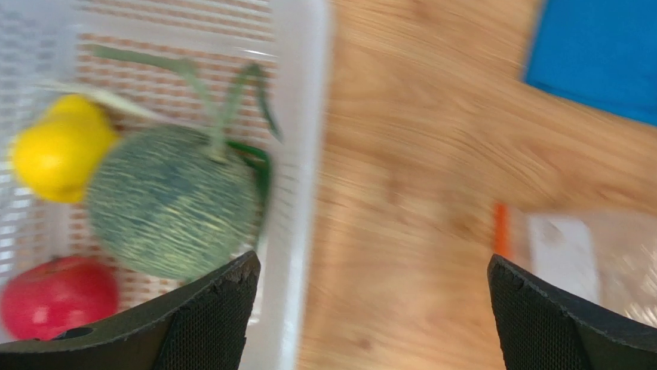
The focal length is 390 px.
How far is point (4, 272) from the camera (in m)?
0.332
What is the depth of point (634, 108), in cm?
42.4
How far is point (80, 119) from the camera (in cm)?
30.6
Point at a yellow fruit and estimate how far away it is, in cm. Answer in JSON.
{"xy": [60, 150], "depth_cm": 28.8}
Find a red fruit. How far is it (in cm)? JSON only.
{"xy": [60, 296], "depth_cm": 30.5}
